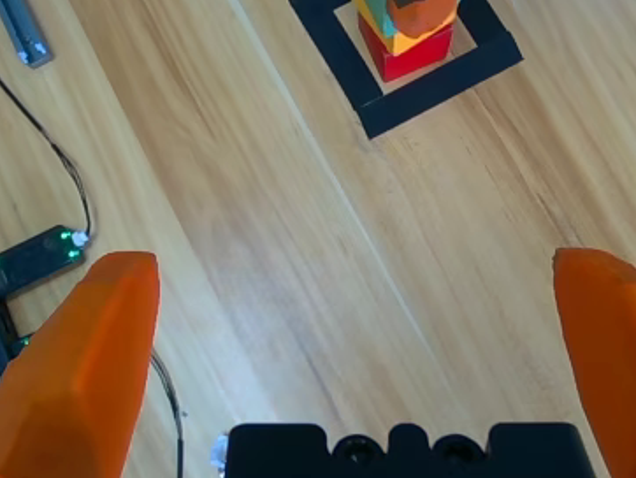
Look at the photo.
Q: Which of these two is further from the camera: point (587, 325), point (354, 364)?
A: point (354, 364)
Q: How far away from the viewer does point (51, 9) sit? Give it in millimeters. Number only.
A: 426
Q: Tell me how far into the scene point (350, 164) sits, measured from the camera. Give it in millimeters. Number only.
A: 398
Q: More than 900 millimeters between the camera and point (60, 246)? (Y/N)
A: N.
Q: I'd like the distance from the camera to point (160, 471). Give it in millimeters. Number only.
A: 380
